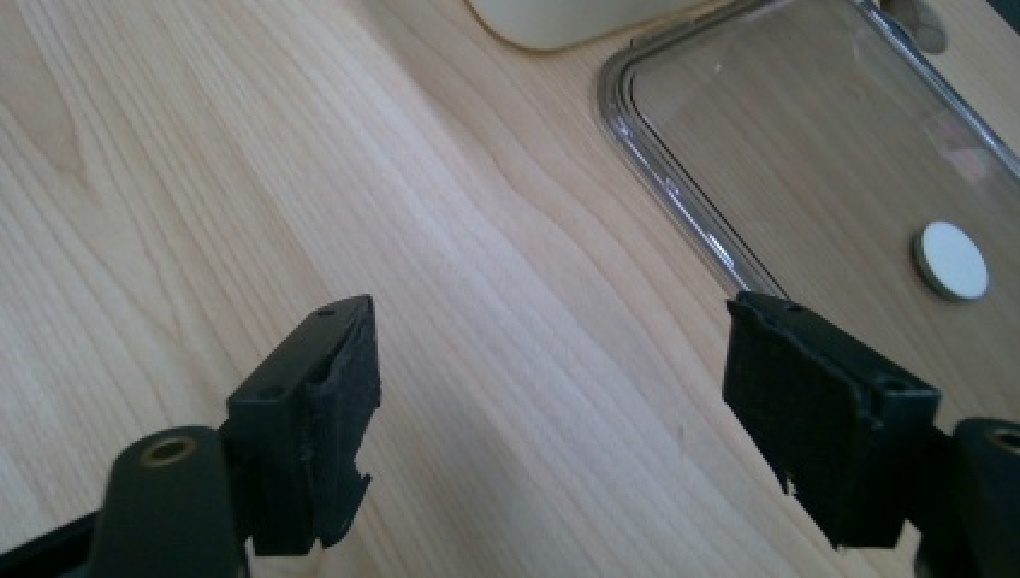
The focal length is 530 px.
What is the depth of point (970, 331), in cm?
21.8
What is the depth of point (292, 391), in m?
0.067
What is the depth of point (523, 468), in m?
0.146
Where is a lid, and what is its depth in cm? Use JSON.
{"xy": [821, 145], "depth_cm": 23.3}
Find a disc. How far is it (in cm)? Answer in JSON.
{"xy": [951, 256], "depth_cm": 22.4}
